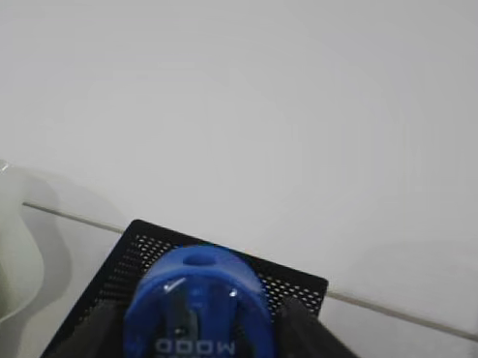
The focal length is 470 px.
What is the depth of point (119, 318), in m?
0.110
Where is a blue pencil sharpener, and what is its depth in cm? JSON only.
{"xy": [198, 334], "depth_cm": 10.5}
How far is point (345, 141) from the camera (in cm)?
35.4
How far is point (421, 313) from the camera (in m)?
0.261
